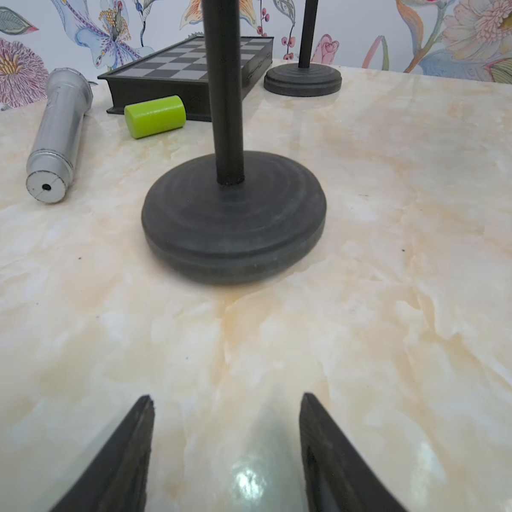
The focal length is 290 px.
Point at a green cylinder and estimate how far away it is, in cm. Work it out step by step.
Location: (155, 116)
Opposite edges: (126, 123), (185, 109)
Size in the image = sqrt((185 - 126)^2 + (123 - 109)^2) = 61 px
Actual size: about 6.3 cm
Depth = focal length * actual size / size in the image = 290 * 6.3 / 61 = 30.0 cm
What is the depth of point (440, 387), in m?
0.117
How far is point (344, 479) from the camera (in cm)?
6.3
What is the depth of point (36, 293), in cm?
15.8
